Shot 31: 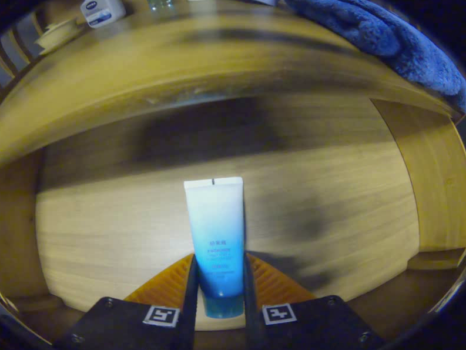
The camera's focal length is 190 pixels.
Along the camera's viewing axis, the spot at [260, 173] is 7.2in out.
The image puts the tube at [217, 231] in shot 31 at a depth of 4.9in.
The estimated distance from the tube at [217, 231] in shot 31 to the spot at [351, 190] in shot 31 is 6.0in.
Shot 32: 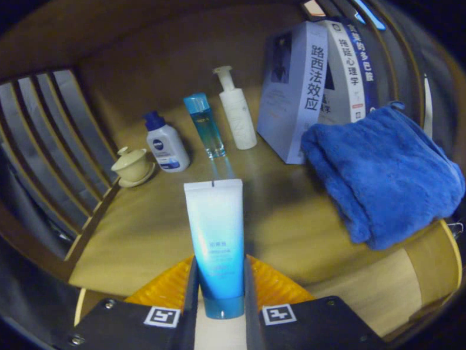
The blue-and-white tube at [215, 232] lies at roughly 4.7in from the camera.
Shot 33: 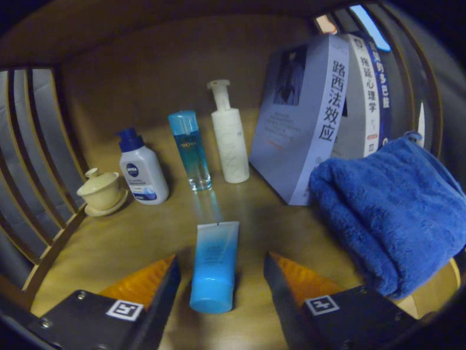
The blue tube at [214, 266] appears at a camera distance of 5.0in.
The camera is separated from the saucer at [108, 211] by 10.0in.
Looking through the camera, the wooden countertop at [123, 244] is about 7.9in away.
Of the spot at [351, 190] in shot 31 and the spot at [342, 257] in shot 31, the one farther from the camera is the spot at [351, 190] in shot 31.
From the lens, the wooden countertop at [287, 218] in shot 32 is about 7.9in away.
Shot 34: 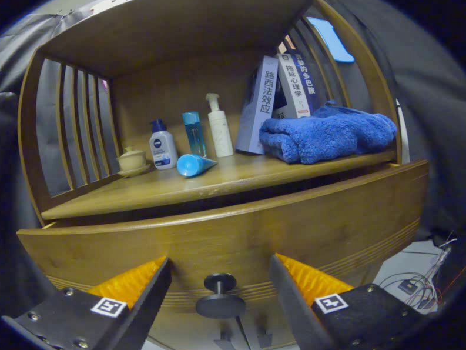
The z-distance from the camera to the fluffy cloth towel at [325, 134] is 7.4in.
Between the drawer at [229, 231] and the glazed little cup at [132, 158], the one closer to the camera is the drawer.
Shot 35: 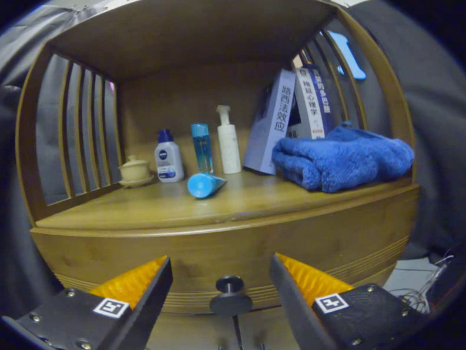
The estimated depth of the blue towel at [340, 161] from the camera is 6.9in.
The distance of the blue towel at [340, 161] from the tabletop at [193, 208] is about 6.5in.
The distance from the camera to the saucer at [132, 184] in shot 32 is 13.4in.
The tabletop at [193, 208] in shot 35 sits 7.8in from the camera.
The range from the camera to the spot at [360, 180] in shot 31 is 7.2in.
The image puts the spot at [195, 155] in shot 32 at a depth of 15.9in.
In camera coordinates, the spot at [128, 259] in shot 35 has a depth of 5.9in.
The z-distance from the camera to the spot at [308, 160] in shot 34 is 7.7in.
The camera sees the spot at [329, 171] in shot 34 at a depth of 7.5in.
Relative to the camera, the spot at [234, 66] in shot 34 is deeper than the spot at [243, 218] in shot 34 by 13.4in.
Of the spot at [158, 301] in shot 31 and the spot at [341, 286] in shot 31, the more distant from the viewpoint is the spot at [341, 286] in shot 31.
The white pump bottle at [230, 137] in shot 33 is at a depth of 10.9in.
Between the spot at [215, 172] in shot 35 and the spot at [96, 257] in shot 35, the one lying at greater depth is the spot at [215, 172] in shot 35.
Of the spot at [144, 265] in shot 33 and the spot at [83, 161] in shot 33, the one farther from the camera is the spot at [83, 161] in shot 33.
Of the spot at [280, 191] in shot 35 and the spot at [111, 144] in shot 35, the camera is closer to the spot at [280, 191] in shot 35.
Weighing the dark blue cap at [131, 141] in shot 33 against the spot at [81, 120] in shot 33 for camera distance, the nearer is the dark blue cap at [131, 141] in shot 33.
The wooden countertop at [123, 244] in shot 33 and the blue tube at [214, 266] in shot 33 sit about 5.9in from each other.
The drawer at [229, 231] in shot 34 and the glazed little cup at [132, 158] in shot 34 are 14.6in apart.
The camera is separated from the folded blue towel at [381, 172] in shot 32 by 5.4in.
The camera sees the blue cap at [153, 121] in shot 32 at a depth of 11.6in.
